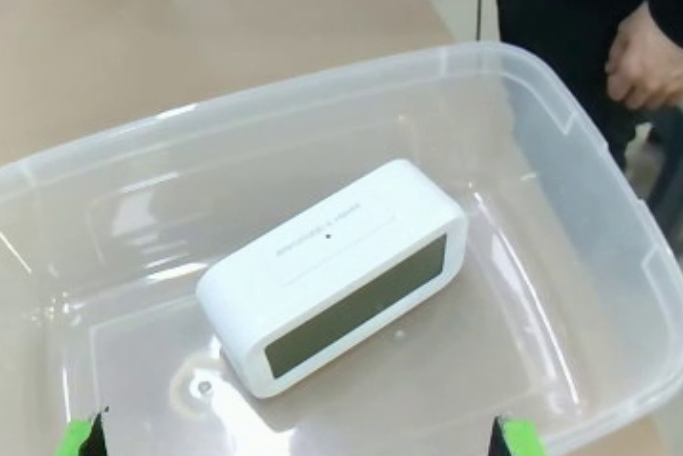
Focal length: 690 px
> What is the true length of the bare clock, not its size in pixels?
about 13.2 centimetres
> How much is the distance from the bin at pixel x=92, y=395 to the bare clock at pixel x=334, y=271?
about 15.9 centimetres
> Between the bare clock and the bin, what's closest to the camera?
the bare clock
